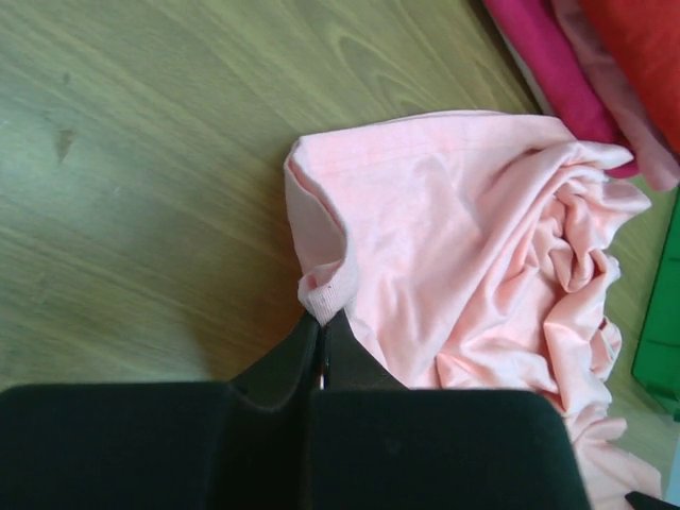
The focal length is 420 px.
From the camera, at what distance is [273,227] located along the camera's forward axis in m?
0.223

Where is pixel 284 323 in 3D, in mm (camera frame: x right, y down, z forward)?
(-32, 35, 231)

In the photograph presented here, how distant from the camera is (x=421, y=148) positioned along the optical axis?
0.276m

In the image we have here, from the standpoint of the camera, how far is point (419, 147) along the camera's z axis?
0.275m

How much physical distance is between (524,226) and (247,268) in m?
0.212

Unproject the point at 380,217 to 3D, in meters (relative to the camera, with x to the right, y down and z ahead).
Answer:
(0.024, -0.027, 0.264)

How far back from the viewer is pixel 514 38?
305 millimetres

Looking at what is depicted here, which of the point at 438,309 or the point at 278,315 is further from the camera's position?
the point at 438,309

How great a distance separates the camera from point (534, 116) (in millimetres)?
330

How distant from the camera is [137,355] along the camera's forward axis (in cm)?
18.7

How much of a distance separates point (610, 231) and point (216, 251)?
362mm

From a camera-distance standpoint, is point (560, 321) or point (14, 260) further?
point (560, 321)

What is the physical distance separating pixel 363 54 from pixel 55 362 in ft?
0.746

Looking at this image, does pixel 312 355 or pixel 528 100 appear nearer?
pixel 312 355

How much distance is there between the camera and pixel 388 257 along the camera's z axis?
0.268m

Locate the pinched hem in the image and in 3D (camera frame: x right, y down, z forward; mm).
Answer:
(324,303), at (-6, 14, 135)

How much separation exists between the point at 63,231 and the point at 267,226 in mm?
91

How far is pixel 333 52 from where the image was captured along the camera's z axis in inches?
9.37
